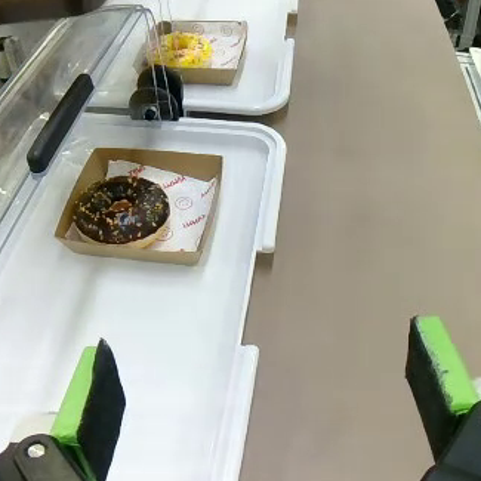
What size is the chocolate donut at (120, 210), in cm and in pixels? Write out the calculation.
Real size ≈ 9.3 cm
Edge pixels: (75, 205), (168, 216)
Size in pixels = sqrt((168 - 75)^2 + (216 - 205)^2) = 94 px
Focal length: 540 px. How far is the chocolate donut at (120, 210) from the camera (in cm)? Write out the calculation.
Depth = focal length * real size / size in pixels = 540 * 9.3 / 94 = 53.4 cm
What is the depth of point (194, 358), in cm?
42.2
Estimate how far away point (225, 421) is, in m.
0.36
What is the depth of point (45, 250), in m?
0.51
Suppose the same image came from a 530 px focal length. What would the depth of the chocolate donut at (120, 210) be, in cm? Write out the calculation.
Depth = focal length * real size / size in pixels = 530 * 9.3 / 94 = 52.4 cm
